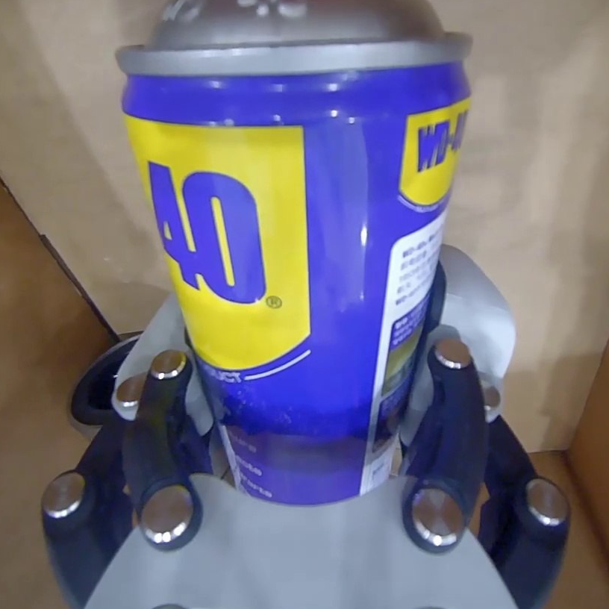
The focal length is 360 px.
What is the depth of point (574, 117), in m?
0.096
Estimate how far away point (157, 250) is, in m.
0.136
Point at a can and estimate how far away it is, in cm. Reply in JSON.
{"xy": [298, 104], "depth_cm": 4.7}
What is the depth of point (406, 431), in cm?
9.6
